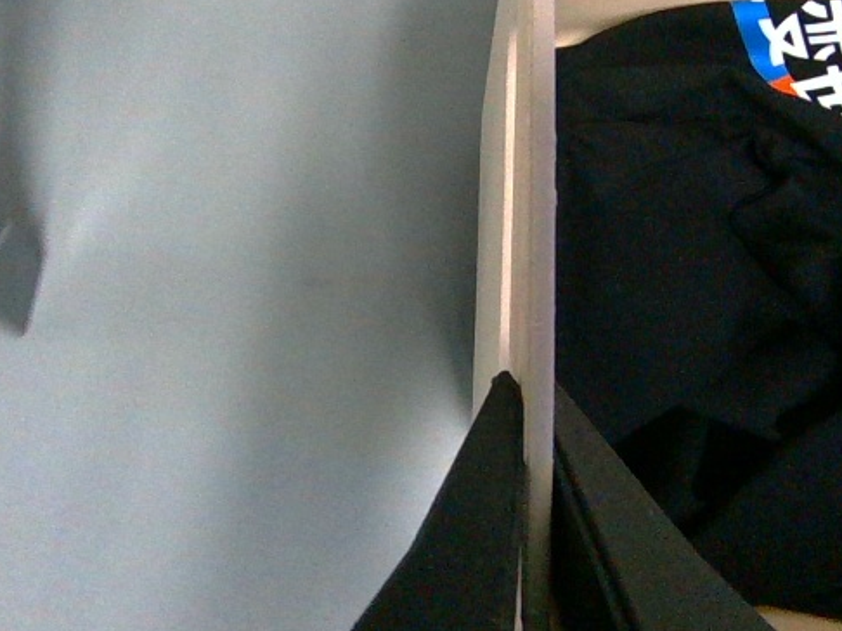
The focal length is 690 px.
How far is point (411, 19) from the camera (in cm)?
37.0
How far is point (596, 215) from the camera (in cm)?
27.3
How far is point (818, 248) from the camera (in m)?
0.265
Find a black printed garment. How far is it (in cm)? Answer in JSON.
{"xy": [783, 165], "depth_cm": 27.4}
